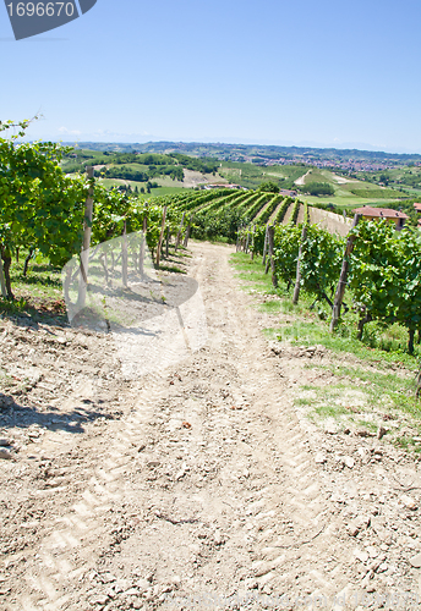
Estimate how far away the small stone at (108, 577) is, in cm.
255.1
